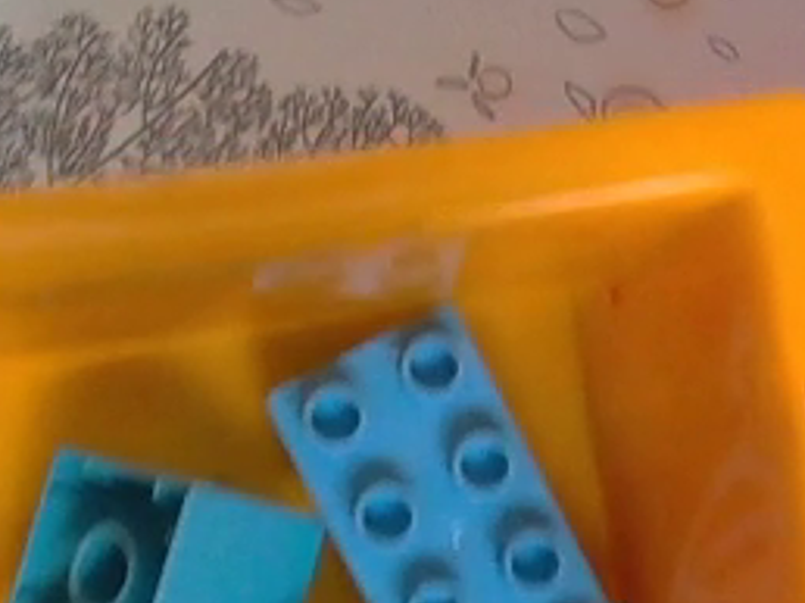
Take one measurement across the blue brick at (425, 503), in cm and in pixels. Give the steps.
Real span ≈ 3.1 cm
Edges: (337, 549), (528, 450)
Span in pixels = sqrt((528 - 337)^2 + (549 - 450)^2) = 215 px
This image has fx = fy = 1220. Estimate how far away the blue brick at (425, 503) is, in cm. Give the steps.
Depth = focal length * real span / span in pixels = 1220 * 3.1 / 215 = 17.6 cm
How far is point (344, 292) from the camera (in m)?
0.160
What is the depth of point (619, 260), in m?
0.161
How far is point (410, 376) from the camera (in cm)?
17.7
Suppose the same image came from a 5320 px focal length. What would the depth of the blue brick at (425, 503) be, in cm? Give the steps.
Depth = focal length * real span / span in pixels = 5320 * 3.1 / 215 = 76.7 cm
